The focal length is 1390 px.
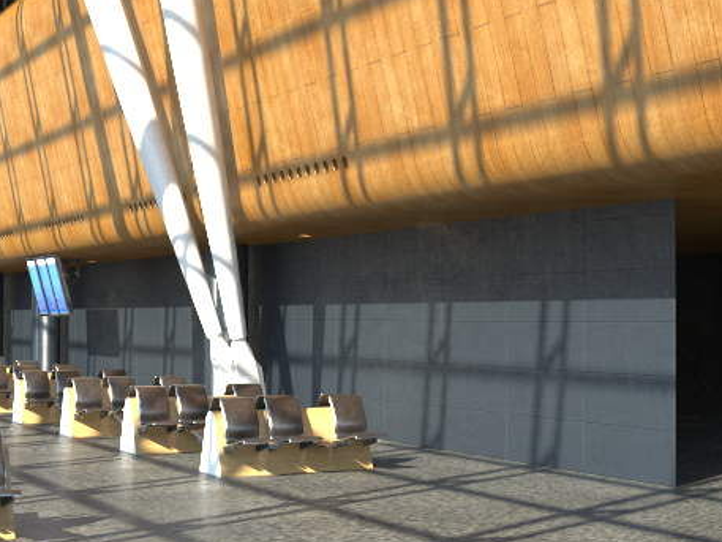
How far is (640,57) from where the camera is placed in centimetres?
1187

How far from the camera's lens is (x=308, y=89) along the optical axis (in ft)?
57.6

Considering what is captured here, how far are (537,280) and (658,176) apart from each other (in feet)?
14.3

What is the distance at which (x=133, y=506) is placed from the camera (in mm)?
13180

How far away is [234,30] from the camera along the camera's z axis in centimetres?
1909

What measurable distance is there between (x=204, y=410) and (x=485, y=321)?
397 centimetres

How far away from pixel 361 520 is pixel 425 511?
822 mm

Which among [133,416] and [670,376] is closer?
[670,376]

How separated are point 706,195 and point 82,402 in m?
10.7

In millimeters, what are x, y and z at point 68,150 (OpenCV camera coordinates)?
(-5545, -2281, 27015)

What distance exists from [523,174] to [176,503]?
469cm

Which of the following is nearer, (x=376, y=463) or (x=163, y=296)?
(x=376, y=463)

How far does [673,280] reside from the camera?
569 inches

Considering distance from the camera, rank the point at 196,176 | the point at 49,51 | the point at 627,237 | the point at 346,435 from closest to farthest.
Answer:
the point at 627,237 → the point at 346,435 → the point at 196,176 → the point at 49,51

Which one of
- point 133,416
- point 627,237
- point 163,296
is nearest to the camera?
point 627,237

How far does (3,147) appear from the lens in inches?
1226

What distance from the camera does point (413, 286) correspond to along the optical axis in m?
19.5

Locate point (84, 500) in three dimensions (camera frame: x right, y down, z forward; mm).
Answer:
(-2668, 2222, 13660)

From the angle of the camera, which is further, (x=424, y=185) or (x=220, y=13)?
(x=220, y=13)

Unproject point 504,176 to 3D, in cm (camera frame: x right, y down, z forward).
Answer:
(148, -97, 1425)

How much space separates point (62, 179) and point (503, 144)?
15.6m

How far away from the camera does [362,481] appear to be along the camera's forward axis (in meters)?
15.1

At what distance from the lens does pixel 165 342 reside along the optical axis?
28.7 m
